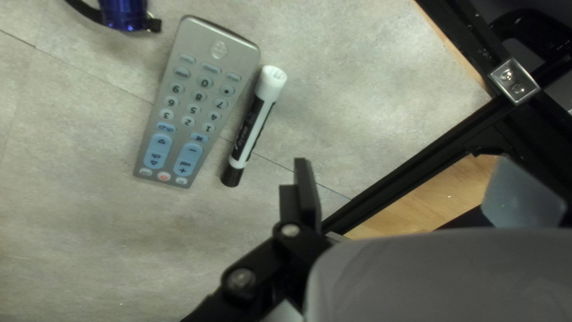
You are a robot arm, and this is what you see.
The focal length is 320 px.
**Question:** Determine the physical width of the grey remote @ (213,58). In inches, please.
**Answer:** 1.8 inches

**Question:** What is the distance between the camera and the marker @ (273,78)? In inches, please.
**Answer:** 8.5 inches

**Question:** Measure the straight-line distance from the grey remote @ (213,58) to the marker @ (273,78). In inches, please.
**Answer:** 1.7 inches

